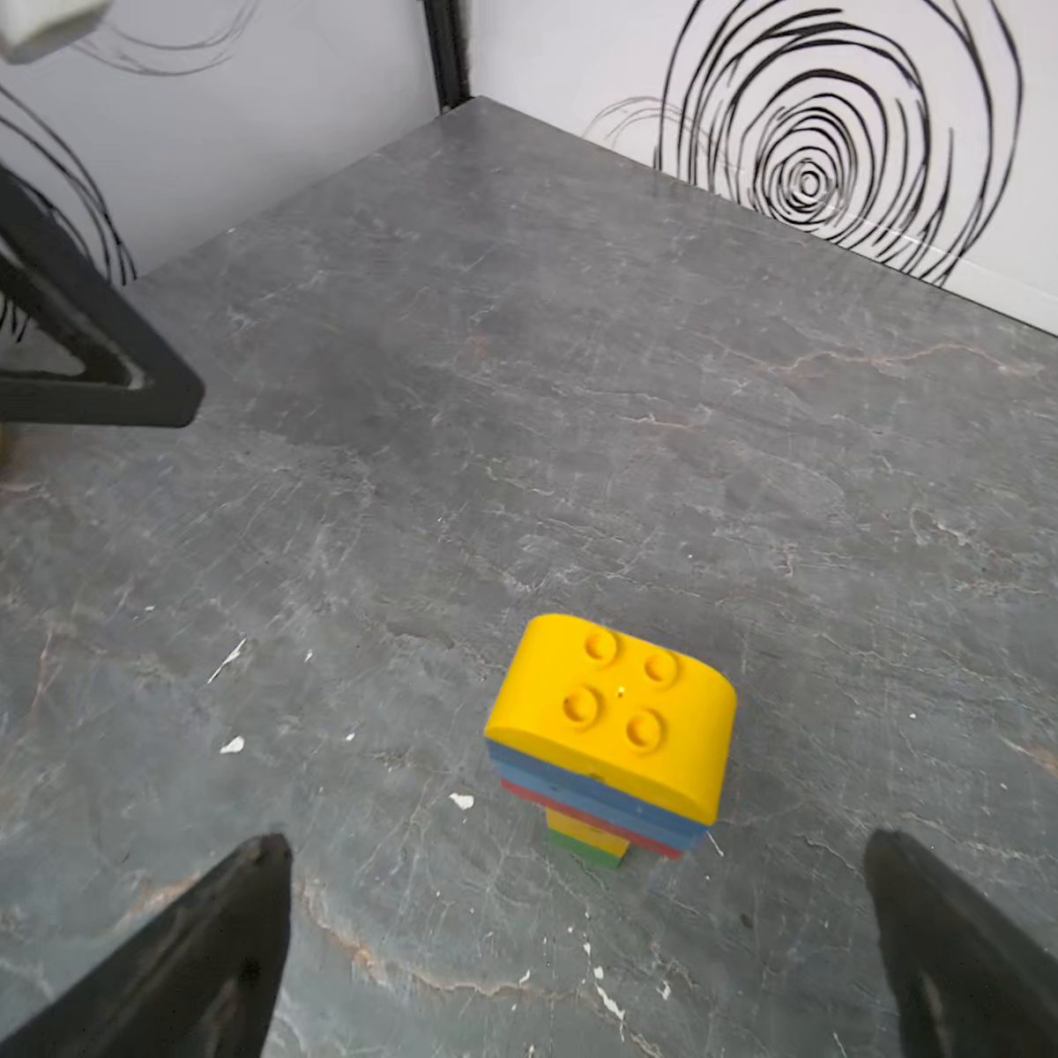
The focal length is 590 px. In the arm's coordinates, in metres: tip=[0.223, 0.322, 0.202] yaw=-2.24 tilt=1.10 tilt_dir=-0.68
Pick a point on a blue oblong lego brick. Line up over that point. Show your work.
Blue oblong lego brick: at (620, 817)
Where the gripper would land: (577, 946)
Gap right in the image: about 0.011 m
Gap up in the image: about 0.023 m
Image right, in the arm's axes = (cos(yaw), sin(yaw)) = (cos(-2.24), sin(-2.24)) = (-0.620, -0.784)
Image up, in the arm's axes = (-sin(yaw), cos(yaw)) = (0.784, -0.620)
Move = gap right * image right + gap up * image up = 0.011 * (-0.620, -0.784) + 0.023 * (0.784, -0.620) = (0.011, -0.023) m
Target = tip + move = (0.223, 0.322) + (0.011, -0.023) = (0.234, 0.299) m
Distance to move = sqrt(0.011^2 + (-0.023)^2) = 0.025 m
Lined up to begin with (within 0.02 m)? 0.025 >= 0.02, so no
